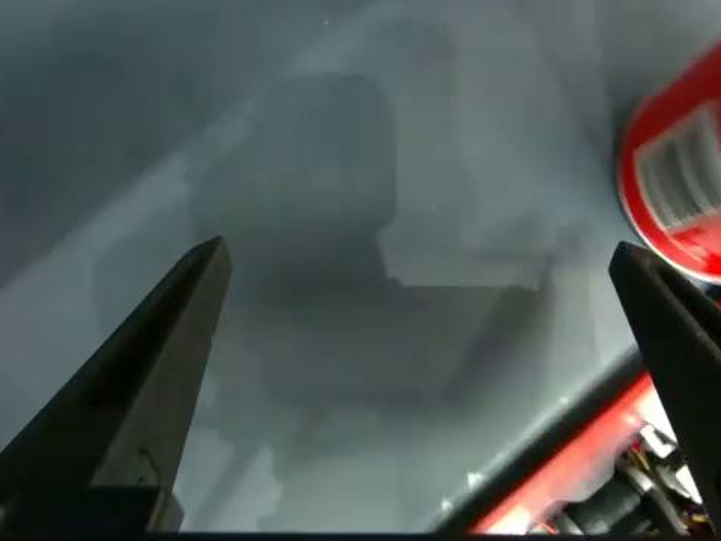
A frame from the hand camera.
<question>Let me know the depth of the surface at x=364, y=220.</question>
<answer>0.174 metres</answer>
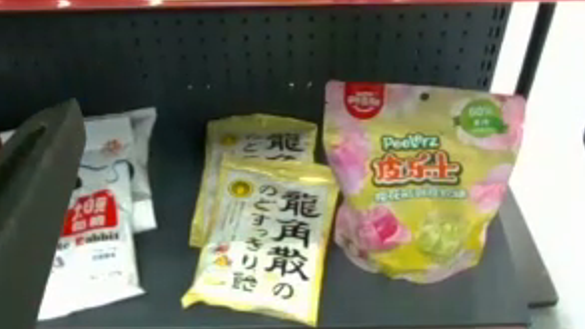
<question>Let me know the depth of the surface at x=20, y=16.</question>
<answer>0.737 metres</answer>
